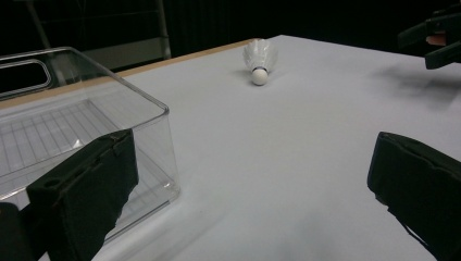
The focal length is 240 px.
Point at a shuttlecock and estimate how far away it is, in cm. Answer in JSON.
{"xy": [259, 61], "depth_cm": 39.5}
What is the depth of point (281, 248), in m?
0.157
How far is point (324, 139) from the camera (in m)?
0.261
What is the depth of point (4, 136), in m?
0.267
